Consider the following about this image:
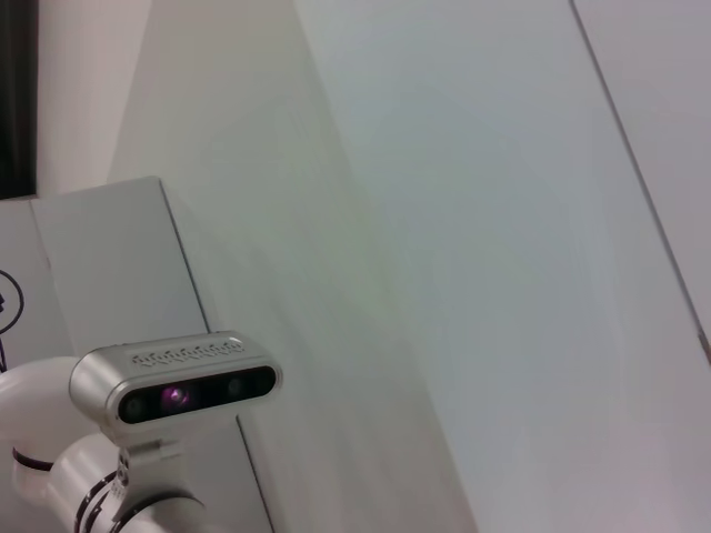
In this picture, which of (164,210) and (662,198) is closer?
(662,198)

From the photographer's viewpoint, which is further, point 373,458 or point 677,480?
point 373,458

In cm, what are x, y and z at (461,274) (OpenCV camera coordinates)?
(10.0, 0.6, 68.4)

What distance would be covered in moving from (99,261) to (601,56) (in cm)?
141.2

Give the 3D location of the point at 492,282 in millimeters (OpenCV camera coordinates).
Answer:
(125, 13, 646)

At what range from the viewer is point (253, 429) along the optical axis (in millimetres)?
1526

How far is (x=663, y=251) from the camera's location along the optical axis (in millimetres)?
482

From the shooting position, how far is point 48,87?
254.6 cm

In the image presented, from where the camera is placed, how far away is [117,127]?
1.900 m

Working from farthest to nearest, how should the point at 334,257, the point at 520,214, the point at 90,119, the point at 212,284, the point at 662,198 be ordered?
the point at 90,119 > the point at 212,284 > the point at 334,257 > the point at 520,214 > the point at 662,198

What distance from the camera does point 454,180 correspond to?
656mm

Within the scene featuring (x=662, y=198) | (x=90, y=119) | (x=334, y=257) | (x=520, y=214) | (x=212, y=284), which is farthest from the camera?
(x=90, y=119)

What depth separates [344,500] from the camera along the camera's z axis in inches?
47.57

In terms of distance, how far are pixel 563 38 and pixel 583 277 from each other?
7.36 inches

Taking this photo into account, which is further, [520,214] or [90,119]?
[90,119]

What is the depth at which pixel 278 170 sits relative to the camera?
1144 millimetres

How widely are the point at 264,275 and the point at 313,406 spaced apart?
0.873 feet

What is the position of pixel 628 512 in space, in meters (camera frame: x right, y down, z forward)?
(0.224, 0.206, 0.574)

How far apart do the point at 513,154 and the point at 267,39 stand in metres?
0.616

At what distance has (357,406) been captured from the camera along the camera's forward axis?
109.7 centimetres

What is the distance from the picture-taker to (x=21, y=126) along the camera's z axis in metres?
2.816

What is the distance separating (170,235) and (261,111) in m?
0.662

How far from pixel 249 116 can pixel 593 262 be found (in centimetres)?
79.9
